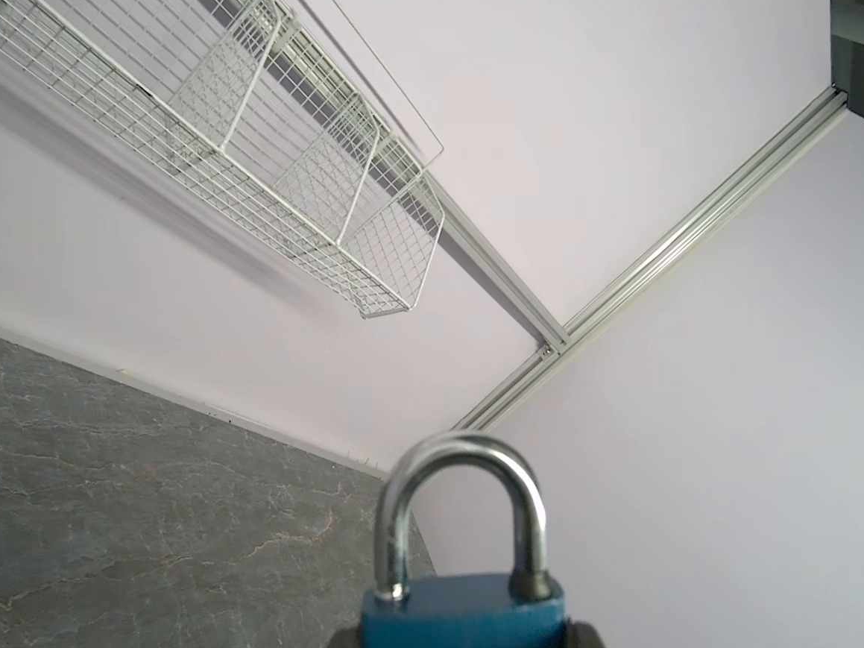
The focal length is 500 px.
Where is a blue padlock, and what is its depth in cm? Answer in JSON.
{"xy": [461, 639], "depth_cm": 8.4}
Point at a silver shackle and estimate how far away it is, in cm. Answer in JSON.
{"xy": [446, 450], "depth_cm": 9.4}
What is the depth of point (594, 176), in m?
0.697
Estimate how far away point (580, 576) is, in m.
0.765
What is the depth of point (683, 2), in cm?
59.0
